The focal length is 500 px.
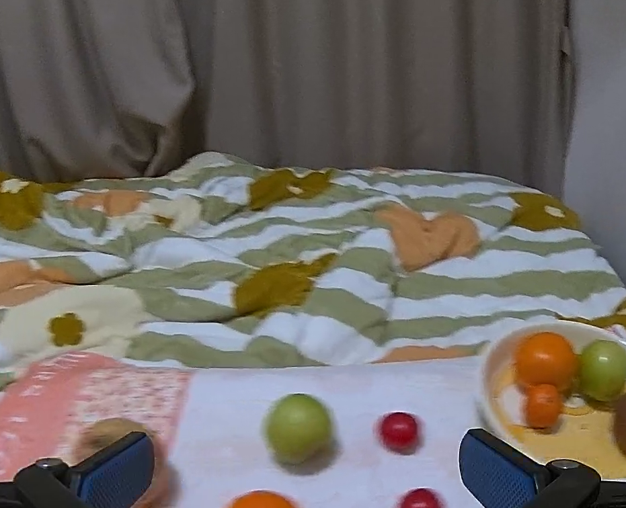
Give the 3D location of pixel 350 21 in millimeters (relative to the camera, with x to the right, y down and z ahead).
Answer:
(106, -669, 1330)

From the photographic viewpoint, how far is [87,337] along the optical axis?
79.7 cm

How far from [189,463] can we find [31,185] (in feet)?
3.30

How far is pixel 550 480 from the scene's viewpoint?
0.09 meters

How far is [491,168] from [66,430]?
1.49 m

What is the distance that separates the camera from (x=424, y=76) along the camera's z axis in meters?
1.41

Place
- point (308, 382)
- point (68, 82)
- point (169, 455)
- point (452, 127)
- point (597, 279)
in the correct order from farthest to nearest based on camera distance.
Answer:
point (452, 127)
point (68, 82)
point (597, 279)
point (308, 382)
point (169, 455)

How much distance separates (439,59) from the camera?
1.38m

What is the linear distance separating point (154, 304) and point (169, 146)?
70.5cm

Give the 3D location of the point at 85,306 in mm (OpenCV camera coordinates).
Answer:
(-404, 85, 828)

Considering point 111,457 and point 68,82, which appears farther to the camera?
point 68,82

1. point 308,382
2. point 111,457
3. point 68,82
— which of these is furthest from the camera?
point 68,82

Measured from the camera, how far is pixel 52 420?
40.3cm

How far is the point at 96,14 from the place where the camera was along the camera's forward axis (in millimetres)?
1181

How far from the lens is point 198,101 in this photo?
1.42 m

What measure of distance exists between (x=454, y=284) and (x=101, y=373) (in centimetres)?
66.9

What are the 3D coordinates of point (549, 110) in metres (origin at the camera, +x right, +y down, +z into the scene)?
(0.694, -0.446, 1.342)

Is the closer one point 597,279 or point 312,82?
point 597,279

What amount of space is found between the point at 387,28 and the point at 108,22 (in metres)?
0.77

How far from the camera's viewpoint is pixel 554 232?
3.462 feet

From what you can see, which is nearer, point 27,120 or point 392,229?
point 392,229

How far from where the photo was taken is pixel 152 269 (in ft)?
3.20

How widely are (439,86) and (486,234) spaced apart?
59.1 centimetres
